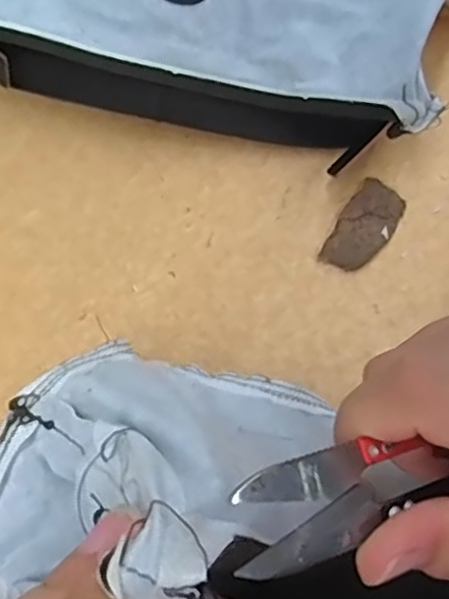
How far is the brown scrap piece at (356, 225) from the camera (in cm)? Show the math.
Edges: (388, 186), (339, 270)
Real size ≈ 5.4 cm
Apparent size = sqrt((388 - 339)^2 + (270 - 186)^2) = 97 px
Focal length ≈ 650 px
Depth = focal length * real size / apparent size = 650 * 5.4 / 97 = 36.2 cm
